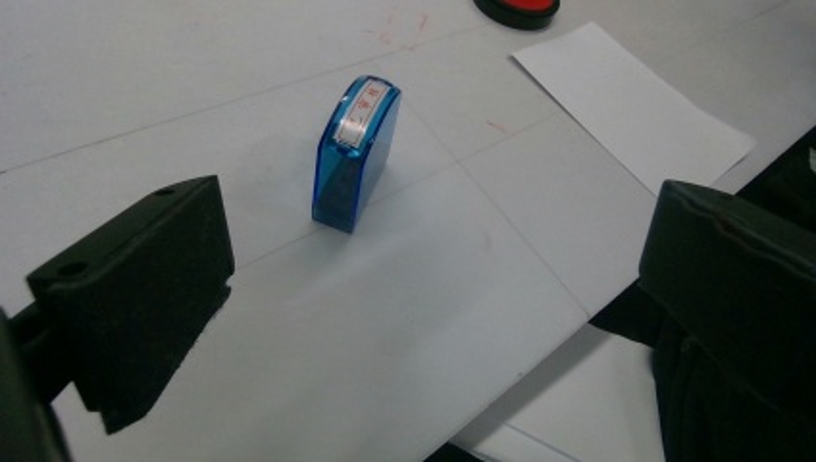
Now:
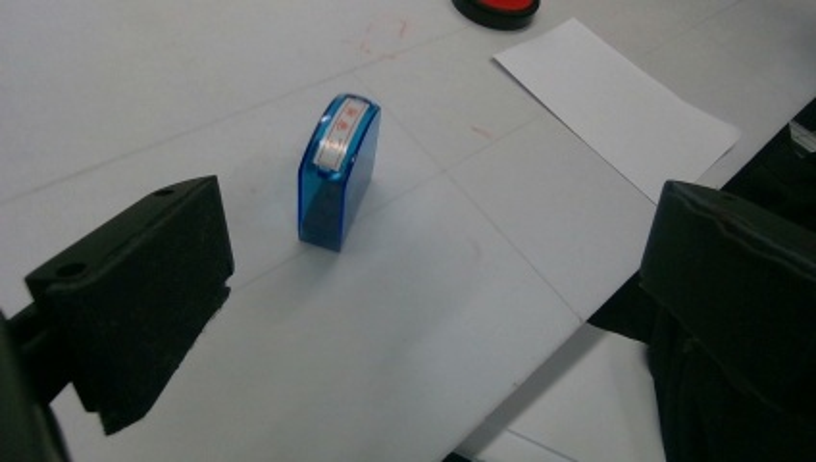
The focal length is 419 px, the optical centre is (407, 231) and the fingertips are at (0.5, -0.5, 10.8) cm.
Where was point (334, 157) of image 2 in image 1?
[354, 135]
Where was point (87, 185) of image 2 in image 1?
[106, 154]
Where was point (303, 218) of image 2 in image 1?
[318, 196]
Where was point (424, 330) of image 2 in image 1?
[432, 317]
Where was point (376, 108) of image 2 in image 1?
[397, 91]
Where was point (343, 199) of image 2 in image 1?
[360, 179]
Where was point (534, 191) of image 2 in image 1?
[546, 187]
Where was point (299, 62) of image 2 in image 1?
[319, 48]
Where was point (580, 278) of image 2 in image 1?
[588, 274]
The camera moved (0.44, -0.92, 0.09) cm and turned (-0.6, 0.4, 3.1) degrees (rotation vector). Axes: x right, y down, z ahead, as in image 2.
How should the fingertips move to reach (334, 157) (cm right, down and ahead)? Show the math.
Match in image 1: (354, 135)
Lens distortion: small
Corrected for the turn = (354, 135) rotated by (0.6, -0.4, -3.1) degrees = (346, 133)
Shift in y = 133 - 157 = -24 px
Pixels from centre = 133 - 231 = -98 px
Depth = (focal length * move down - pixels from centre * move ahead) / shift = (419 * (-0.92) - (-98) * 0.09) / (-24) = (-385.48 - (-8.82)) / (-24) = -376.66 / (-24) = 15.7 cm
Right of the camera = (x - centre x) * depth / focal length = (334 - 407) * 15.7 / 419 = -2.7 cm
Down from the camera = (y - centre y) * depth / focal length = (157 - 231) * 15.7 / 419 = -2.8 cm
From the fingertips = (right, down, depth) - fingertips = (-2.7, -2.8, 15.7) - (0.5, -0.5, 10.8) = (-3.2, -2.3, 4.9) cm
Would closing now pinch that exact spot? no
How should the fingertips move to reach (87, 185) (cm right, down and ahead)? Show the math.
Match in image 1: (106, 154)
Lens distortion: small
Corrected for the turn = (106, 154) rotated by (0.6, -0.4, -3.1) degrees = (97, 166)
Shift in y = 166 - 185 = -19 px
Pixels from centre = 166 - 231 = -65 px
Depth = (focal length * move down - pixels from centre * move ahead) / shift = (419 * (-0.92) - (-65) * 0.09) / (-19) = (-385.48 - (-5.85)) / (-19) = -379.63 / (-19) = 20.0 cm
Right of the camera: about -15.5 cm
Down from the camera: about -2.2 cm
From the fingertips = (right, down, depth) - fingertips = (-15.5, -2.2, 20.0) - (0.5, -0.5, 10.8) = (-16.0, -1.7, 9.2) cm
Would closing now pinch that exact spot? no
